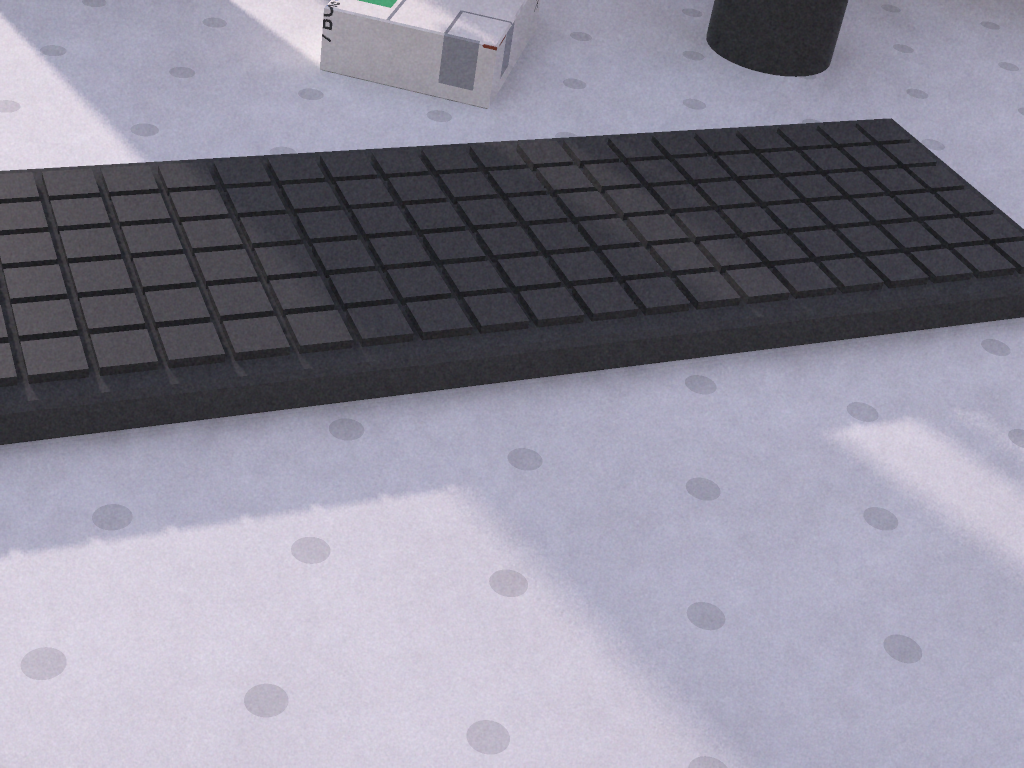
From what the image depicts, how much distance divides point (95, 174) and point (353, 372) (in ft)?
0.43

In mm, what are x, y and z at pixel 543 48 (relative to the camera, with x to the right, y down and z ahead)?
(14, -151, 675)

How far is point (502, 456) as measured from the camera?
43.6cm

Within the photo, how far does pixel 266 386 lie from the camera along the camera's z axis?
0.43m

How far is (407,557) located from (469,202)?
0.16 m

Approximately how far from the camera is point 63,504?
0.39 metres

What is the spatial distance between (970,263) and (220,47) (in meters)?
0.32

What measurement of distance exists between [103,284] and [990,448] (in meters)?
0.28

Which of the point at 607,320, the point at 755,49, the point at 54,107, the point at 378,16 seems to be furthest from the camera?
the point at 755,49

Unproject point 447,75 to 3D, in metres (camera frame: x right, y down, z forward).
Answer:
(-0.026, -0.126, 0.612)

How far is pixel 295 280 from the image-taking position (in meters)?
0.46

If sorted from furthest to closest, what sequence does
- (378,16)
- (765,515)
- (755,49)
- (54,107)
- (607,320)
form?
(755,49)
(378,16)
(54,107)
(607,320)
(765,515)

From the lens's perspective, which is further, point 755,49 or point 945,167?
point 755,49

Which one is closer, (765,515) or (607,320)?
(765,515)

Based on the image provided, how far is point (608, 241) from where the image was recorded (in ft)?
1.68

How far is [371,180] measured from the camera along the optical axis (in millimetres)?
521

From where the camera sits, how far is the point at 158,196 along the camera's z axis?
493mm

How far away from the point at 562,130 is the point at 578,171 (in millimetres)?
68

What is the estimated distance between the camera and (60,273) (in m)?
0.45

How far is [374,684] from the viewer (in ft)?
1.18

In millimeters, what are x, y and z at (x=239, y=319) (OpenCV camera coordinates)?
(-81, -19, 447)

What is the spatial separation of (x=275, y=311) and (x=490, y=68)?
0.20 meters
